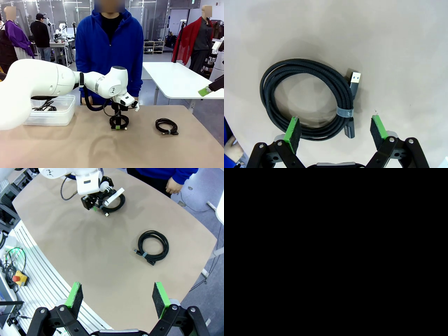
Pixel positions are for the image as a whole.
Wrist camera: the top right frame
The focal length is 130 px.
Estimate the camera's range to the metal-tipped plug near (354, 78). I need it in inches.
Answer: 5.7in.
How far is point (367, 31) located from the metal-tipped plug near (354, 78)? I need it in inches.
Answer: 2.2in.
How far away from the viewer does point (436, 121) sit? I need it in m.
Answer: 0.178m.
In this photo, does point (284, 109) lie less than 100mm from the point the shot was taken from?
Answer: No.
